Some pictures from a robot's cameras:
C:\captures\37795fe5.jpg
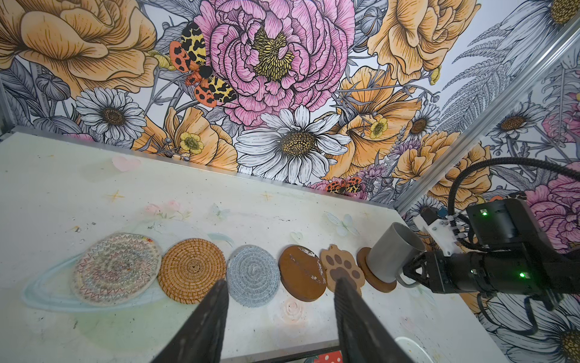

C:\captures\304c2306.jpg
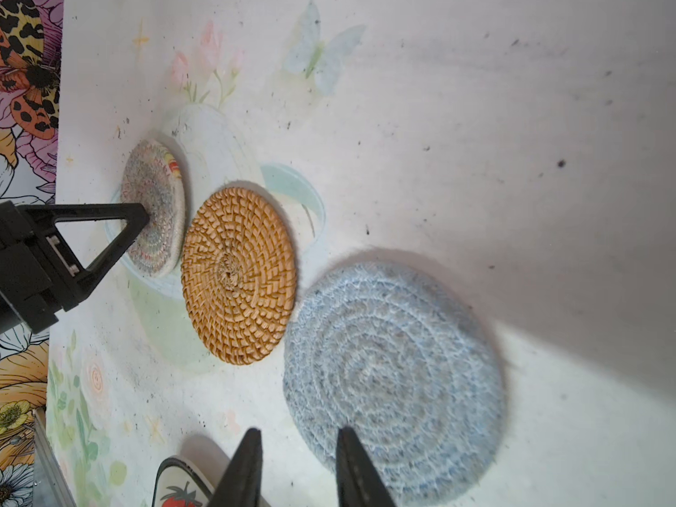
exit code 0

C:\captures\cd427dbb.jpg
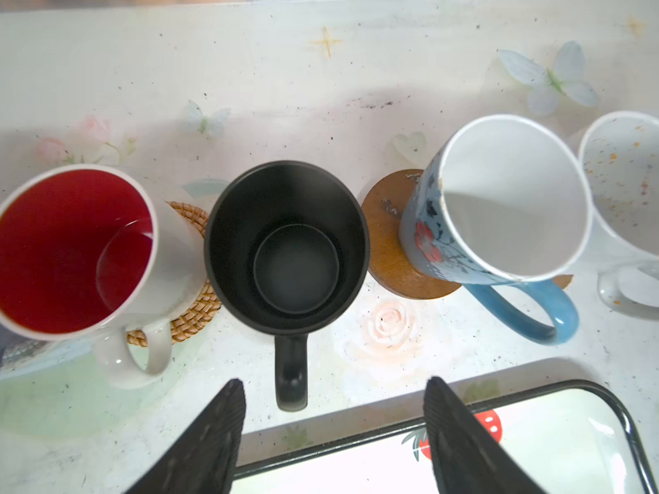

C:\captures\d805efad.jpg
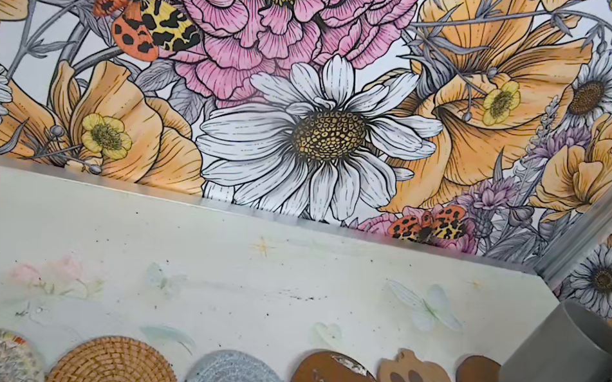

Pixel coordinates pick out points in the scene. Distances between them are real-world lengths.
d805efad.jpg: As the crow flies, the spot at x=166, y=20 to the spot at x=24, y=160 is 0.251 meters.
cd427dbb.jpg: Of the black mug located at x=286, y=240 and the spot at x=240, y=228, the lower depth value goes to the spot at x=240, y=228.
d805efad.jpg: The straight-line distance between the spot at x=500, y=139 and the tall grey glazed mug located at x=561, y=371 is 0.344 meters.
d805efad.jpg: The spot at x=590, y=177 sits 0.777 meters from the camera.
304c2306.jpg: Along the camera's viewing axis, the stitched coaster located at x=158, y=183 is 0.225 meters out.
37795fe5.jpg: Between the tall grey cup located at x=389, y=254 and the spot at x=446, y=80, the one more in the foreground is the tall grey cup located at x=389, y=254.
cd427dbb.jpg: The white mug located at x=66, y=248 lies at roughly 0.179 meters from the camera.
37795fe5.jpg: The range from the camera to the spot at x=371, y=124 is 0.612 meters.
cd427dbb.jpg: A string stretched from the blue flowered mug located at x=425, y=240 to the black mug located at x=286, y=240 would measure 0.118 meters.
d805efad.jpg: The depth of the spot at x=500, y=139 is 0.679 meters.
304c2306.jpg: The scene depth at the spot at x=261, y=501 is 0.186 meters.
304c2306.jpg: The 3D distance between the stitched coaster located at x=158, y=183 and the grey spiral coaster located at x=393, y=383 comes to 0.218 meters.
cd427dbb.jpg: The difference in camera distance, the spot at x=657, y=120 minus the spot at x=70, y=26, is -0.100 meters.
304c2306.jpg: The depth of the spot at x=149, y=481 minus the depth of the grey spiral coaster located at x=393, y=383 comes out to 0.127 meters.
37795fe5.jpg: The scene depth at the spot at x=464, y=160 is 0.717 meters.
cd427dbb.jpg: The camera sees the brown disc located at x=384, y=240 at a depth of 0.235 meters.
